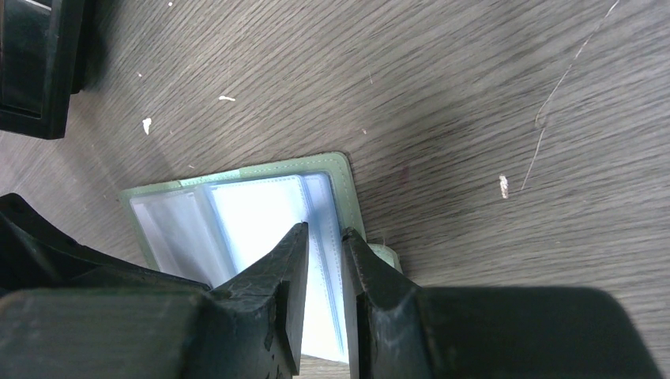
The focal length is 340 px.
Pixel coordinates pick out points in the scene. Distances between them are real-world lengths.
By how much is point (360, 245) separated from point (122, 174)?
0.182 metres

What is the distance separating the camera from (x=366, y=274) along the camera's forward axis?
9.1cm

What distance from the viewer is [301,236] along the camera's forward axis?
5.10 inches

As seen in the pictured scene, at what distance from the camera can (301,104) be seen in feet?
0.470

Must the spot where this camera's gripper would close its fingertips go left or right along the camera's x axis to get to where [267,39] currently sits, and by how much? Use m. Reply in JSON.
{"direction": "left", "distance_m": 0.023}

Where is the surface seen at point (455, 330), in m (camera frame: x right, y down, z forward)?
(0.012, 0.013, 0.032)

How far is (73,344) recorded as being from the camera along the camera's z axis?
0.031m

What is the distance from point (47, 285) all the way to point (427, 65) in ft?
0.684

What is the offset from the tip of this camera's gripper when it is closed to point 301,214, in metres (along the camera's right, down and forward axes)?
(-0.010, -0.009, 0.006)

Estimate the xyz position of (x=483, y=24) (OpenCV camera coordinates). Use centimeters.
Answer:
(4.7, -5.3, 10.5)

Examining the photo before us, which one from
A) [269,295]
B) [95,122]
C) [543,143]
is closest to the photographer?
[269,295]

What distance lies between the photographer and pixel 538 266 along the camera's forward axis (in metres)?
0.121

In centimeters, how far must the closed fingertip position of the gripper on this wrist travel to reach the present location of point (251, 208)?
4.2

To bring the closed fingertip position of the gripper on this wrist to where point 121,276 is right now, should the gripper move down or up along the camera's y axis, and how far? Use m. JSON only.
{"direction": "down", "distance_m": 0.027}

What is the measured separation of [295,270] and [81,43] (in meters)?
0.192

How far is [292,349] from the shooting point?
93 mm

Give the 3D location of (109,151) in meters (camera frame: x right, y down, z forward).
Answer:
(-0.143, -0.028, 0.218)

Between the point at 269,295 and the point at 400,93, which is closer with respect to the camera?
the point at 269,295

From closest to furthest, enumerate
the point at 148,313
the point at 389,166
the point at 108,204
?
the point at 148,313
the point at 389,166
the point at 108,204

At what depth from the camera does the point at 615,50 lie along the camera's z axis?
93 millimetres

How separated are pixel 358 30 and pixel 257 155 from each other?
0.073 meters

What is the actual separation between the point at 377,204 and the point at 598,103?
0.260 feet

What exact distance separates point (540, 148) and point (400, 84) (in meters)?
0.051

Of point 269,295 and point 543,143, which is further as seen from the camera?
point 543,143

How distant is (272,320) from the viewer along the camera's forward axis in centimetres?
6.3

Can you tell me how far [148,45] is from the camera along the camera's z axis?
0.173 meters

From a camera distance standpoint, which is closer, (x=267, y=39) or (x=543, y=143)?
(x=543, y=143)
